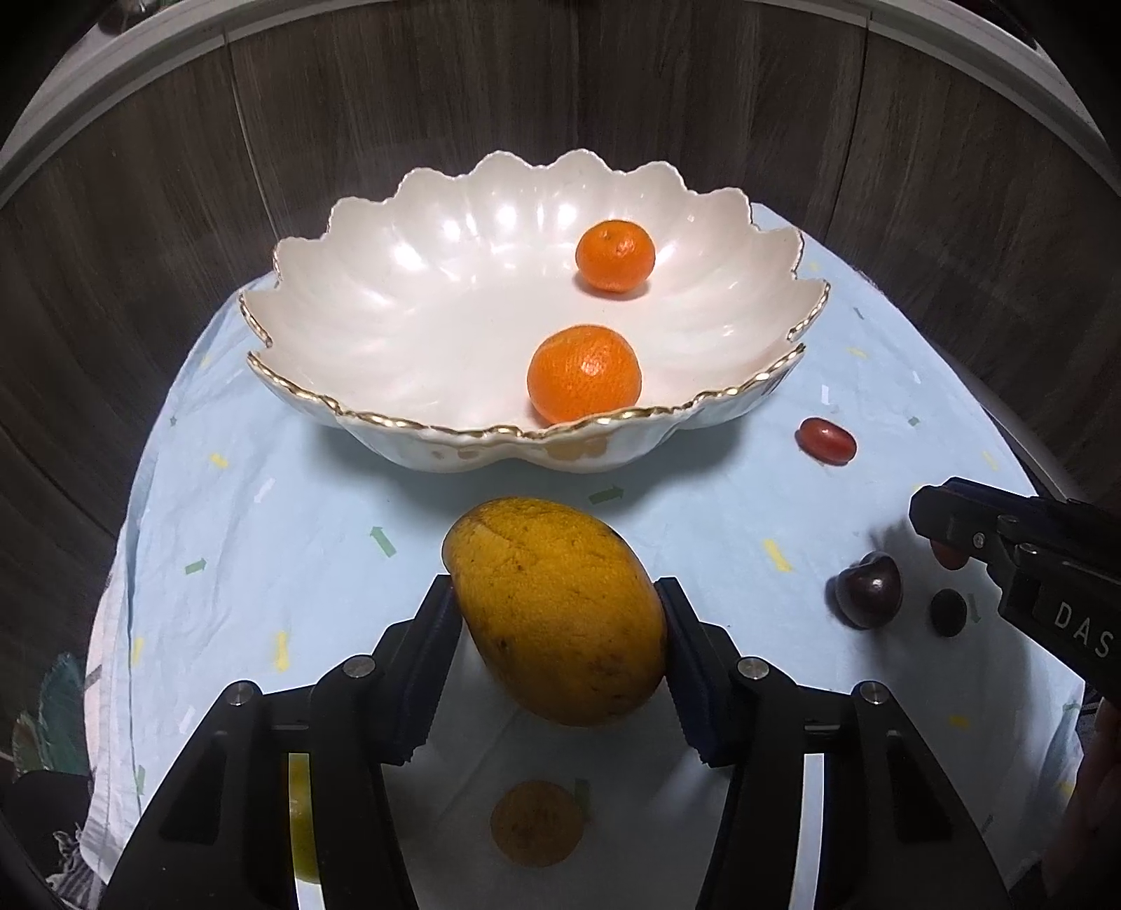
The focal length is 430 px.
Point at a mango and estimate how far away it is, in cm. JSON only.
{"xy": [558, 605], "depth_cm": 9.0}
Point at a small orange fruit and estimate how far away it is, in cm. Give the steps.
Position in the image: (586, 371)
Endpoints: (527, 385), (636, 357)
Size in pixels = sqrt((636 - 527)^2 + (385 - 357)^2) = 113 px
Actual size ≈ 4.3 cm
Distance = focal length * actual size / size in pixels = 430 * 4.3 / 113 = 16.4 cm
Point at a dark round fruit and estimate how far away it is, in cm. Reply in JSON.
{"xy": [869, 589], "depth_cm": 11.9}
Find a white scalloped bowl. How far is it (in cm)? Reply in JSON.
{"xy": [403, 327], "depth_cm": 22.5}
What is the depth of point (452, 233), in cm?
25.9
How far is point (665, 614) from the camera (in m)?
0.10
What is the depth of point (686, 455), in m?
0.18
